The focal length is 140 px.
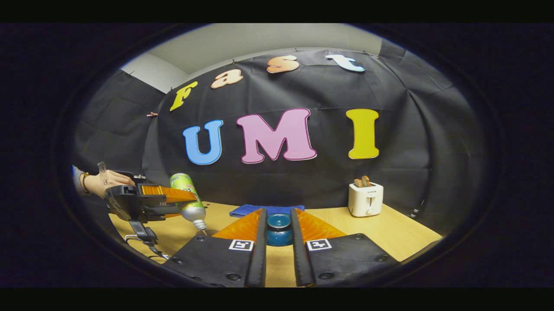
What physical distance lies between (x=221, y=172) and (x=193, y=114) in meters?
0.510

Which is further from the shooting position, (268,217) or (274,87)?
(274,87)

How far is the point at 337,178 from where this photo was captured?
582mm

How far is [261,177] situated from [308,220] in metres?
0.583

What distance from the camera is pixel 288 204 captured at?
67.1 cm

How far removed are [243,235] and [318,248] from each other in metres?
0.056

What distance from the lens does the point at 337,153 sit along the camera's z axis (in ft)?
1.866

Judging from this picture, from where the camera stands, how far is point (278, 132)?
2.072 feet

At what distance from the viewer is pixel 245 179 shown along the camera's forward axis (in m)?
0.707

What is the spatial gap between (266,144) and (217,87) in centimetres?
57.1

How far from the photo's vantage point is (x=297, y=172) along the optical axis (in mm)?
630

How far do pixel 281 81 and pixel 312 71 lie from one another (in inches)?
7.11

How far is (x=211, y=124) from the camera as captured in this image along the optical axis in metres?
0.724

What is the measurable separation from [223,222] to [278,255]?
0.360 m

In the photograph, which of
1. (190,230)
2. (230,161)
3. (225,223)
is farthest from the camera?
(230,161)

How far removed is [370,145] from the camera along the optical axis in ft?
1.691

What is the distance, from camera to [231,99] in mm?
691

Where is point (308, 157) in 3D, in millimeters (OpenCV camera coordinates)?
(139, -14, 607)

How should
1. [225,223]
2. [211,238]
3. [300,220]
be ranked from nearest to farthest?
[211,238]
[300,220]
[225,223]

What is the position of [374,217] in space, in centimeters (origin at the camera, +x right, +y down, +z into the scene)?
(36.6, 25.0, 37.3)

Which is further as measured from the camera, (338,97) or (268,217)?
(338,97)

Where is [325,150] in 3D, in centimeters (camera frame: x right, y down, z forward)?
(21.3, -4.7, 58.4)

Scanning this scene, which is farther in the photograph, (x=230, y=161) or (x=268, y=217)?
(x=230, y=161)
